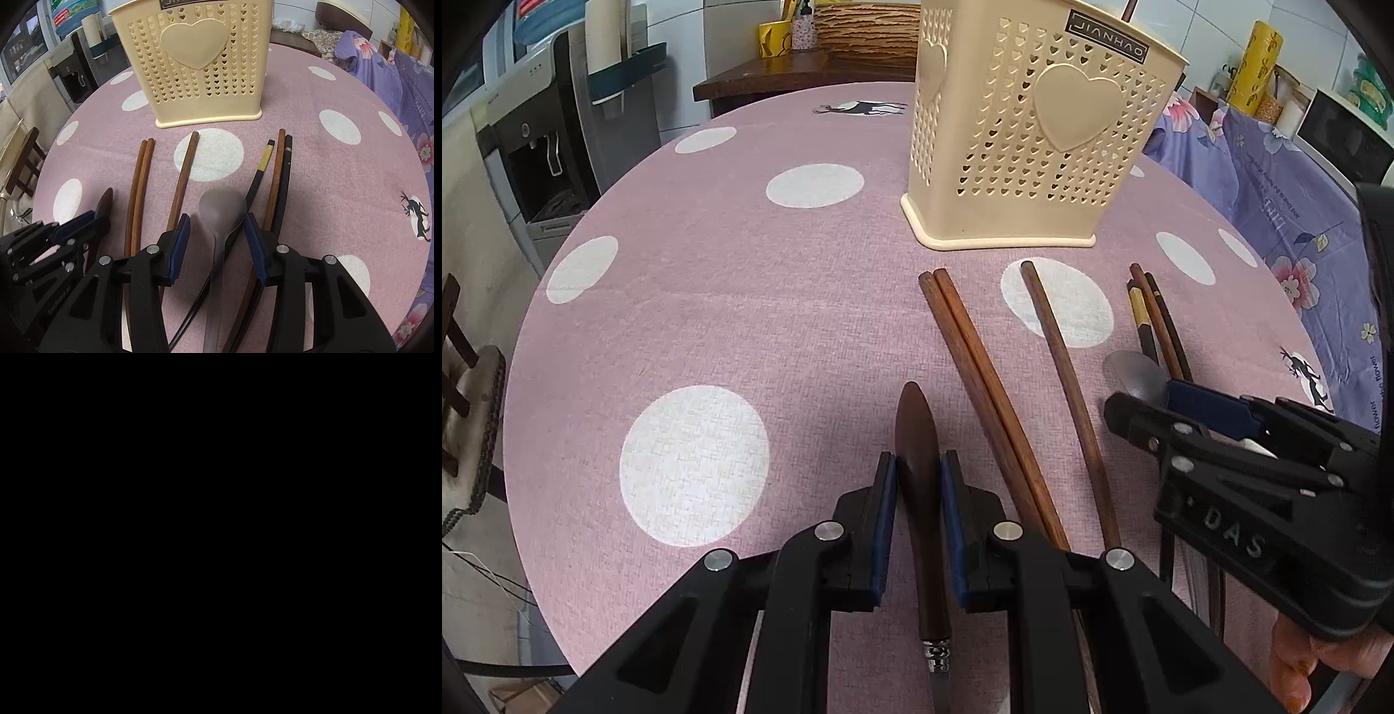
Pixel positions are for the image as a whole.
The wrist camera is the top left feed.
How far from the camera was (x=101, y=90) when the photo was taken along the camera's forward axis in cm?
31.0

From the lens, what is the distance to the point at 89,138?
0.207 m

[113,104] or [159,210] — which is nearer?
[159,210]

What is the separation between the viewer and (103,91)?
30.3 cm

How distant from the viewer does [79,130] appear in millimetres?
226

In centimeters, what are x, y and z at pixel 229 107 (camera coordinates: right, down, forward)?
(1.2, -7.5, 17.4)

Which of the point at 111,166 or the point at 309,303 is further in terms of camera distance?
the point at 111,166

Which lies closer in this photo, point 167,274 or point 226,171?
point 167,274

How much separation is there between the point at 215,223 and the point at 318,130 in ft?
0.541

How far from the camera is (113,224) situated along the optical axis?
13.2 cm

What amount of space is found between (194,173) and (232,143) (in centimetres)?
5.0

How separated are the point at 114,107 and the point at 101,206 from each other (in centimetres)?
20.7

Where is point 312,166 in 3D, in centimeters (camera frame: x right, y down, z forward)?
(9.5, -0.9, 14.7)

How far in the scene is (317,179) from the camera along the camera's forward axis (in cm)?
13.8

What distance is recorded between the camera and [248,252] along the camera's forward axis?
0.113 metres

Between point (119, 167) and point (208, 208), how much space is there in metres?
0.119

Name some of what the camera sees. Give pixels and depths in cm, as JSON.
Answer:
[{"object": "grey metal spoon", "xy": [221, 209], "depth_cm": 11.9}, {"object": "counter", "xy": [339, 168], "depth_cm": 14.3}, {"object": "cream holder", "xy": [195, 68], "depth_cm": 13.0}]

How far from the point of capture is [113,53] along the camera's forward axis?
562 millimetres
